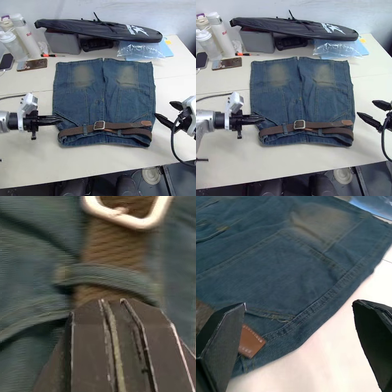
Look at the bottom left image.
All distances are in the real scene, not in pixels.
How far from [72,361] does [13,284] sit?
0.118m

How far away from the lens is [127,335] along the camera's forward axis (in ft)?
0.237

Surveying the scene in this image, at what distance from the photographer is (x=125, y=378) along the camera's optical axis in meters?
0.064

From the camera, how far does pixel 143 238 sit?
0.196 meters

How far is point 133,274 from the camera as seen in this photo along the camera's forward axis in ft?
0.582

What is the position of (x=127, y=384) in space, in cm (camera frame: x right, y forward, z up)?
(0.5, 6.3, -1.5)

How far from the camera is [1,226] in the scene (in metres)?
0.193

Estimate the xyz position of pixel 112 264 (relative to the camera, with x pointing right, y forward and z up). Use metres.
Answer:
(0.007, 0.180, 0.014)

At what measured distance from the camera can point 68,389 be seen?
0.204ft

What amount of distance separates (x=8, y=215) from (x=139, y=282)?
0.246 ft

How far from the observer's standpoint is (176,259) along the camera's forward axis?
22.2 centimetres

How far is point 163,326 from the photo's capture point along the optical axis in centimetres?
7.3

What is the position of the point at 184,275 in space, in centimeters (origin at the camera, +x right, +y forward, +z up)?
(4.9, 22.0, 1.1)

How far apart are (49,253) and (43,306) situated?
1.28 inches

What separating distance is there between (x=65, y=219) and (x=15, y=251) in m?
0.035

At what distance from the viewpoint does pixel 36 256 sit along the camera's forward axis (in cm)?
18.9
